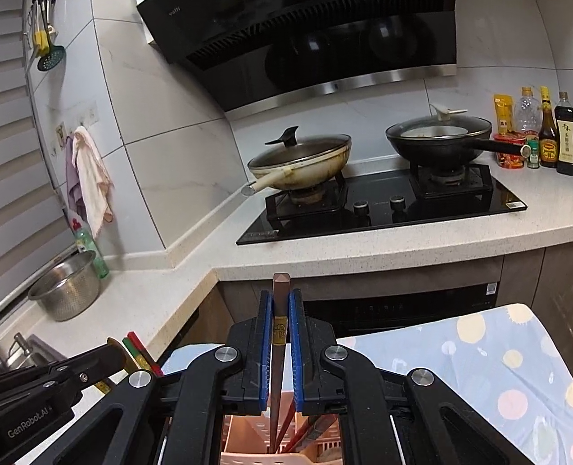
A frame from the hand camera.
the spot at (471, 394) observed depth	25.9 centimetres
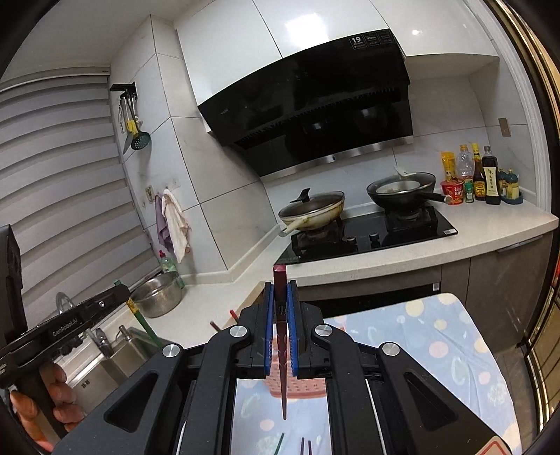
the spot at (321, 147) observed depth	102.1 centimetres
